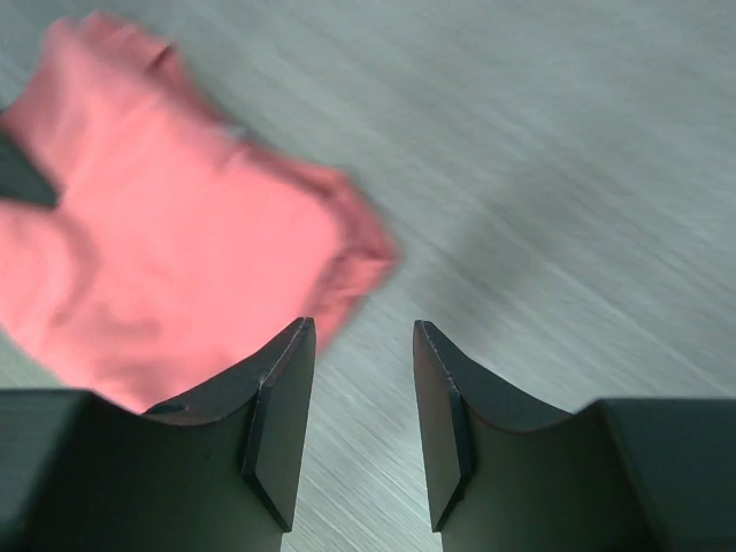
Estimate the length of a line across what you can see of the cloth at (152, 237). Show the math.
Physical size ≈ 19.0 cm
Edge pixels: (52, 370), (232, 133)
Apparent size = √((232 − 52)² + (370 − 133)²) = 298 px
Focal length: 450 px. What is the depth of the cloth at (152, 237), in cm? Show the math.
Distance from the camera = focal length × physical size ÷ apparent size = 450 × 19.0 ÷ 298 = 28.7 cm
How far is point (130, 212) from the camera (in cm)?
27.9
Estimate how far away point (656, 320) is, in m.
0.242
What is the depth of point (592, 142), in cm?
24.6
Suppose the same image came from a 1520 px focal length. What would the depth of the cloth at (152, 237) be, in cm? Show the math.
Distance from the camera = focal length × physical size ÷ apparent size = 1520 × 19.0 ÷ 298 = 96.9 cm
